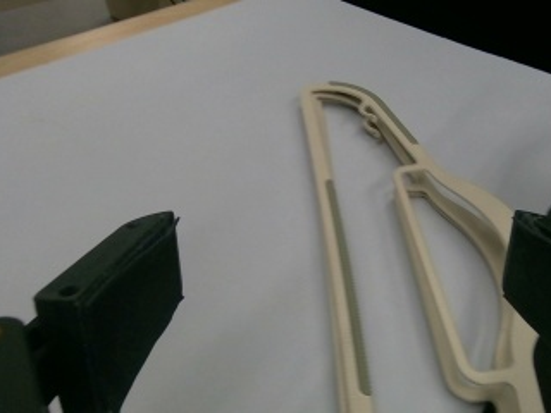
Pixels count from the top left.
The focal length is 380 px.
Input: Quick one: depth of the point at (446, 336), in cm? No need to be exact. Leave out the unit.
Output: 21
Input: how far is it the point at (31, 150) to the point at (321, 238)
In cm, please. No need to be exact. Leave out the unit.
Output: 25
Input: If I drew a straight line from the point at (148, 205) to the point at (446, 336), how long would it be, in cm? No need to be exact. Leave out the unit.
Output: 22
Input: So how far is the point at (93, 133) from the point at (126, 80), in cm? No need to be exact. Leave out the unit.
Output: 9
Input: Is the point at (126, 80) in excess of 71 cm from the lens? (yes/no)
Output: No.
